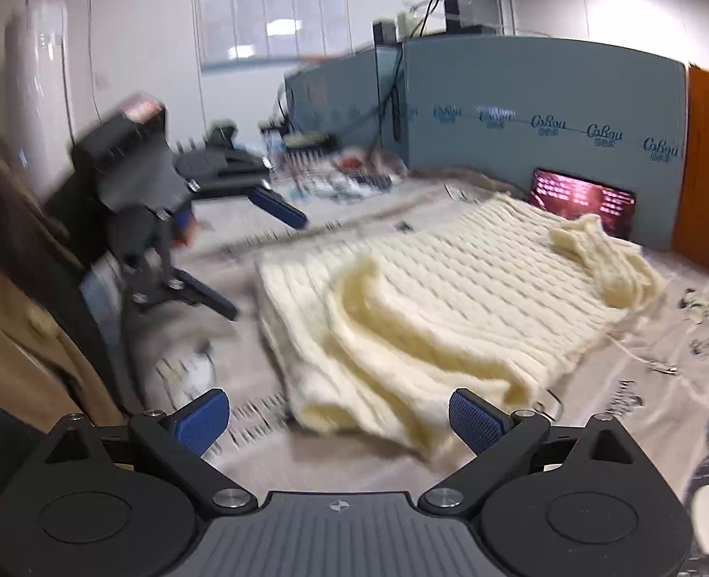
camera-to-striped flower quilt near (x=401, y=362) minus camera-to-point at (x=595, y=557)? Striped flower quilt not found.
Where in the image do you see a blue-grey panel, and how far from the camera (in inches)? (x=543, y=80), 15.9 inches
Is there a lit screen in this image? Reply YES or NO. YES.
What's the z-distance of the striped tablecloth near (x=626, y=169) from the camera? No striped tablecloth in this image.
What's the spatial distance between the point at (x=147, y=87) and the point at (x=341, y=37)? Roughly 55.8 inches.
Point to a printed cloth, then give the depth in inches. (x=640, y=420), 5.8 inches
